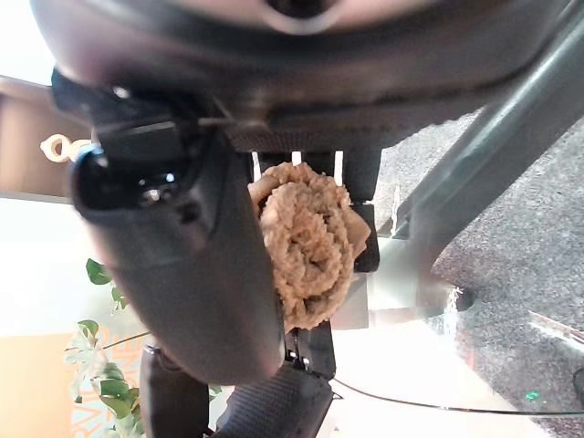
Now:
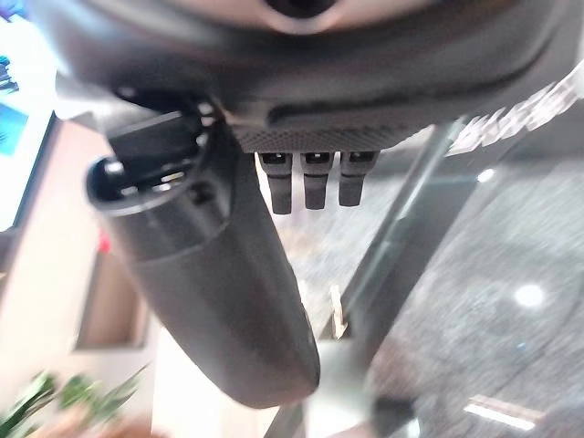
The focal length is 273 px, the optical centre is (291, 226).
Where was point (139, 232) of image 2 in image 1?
on the gripper
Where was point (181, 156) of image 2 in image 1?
on the gripper
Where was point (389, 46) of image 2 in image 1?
on the gripper
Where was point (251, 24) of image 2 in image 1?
on the gripper
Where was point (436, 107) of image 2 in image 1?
on the gripper
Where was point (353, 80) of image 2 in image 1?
on the gripper
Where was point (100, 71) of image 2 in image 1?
on the gripper
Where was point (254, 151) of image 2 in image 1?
on the gripper
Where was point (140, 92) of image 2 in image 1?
on the gripper
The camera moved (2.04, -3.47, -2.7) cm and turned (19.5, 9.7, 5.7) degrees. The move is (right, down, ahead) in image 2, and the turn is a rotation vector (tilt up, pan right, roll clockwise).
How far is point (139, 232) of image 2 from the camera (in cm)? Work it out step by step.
Match in image 1: it moves with the camera, so can't triangulate
Depth ≈ 5.8 cm
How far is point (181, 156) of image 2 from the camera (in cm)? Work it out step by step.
Match in image 1: it moves with the camera, so can't triangulate
Depth ≈ 6.2 cm
